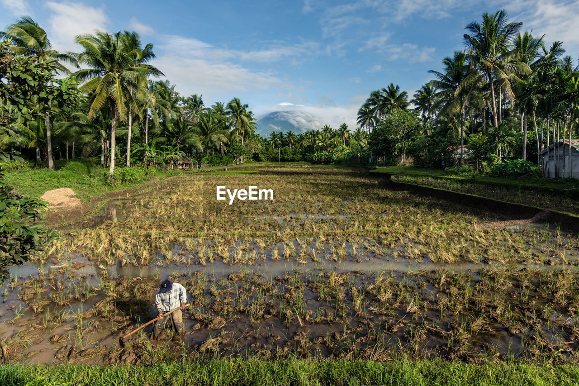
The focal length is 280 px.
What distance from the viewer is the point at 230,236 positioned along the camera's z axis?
341 inches

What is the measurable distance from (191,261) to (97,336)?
2.88m

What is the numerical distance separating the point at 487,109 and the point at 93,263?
46009mm

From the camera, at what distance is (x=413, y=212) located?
39.1 ft

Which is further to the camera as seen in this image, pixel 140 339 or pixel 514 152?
pixel 514 152

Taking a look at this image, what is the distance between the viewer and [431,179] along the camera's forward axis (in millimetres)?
20953

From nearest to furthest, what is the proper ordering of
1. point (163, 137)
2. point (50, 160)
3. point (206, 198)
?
point (206, 198) < point (50, 160) < point (163, 137)

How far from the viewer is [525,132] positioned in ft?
66.2

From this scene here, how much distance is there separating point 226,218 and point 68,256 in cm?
517

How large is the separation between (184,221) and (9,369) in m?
7.62

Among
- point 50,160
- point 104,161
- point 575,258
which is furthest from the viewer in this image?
point 104,161

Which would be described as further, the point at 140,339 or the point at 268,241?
the point at 268,241

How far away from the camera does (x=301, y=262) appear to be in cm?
674

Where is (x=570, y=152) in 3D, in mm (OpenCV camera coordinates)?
(14786, -2145, 14922)

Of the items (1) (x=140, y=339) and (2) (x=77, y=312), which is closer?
(1) (x=140, y=339)

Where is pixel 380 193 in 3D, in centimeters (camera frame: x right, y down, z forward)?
(569, 3, 1777)

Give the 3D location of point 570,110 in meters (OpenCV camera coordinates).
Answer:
(14.64, -4.29, 14.75)

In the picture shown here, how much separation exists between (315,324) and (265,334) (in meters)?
0.79

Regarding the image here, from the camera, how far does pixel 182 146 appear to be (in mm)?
43750

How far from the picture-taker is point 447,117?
30766 millimetres

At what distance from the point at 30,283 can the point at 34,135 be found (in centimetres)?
2462

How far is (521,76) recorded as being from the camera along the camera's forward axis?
83.7 feet

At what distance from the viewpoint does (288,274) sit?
240 inches
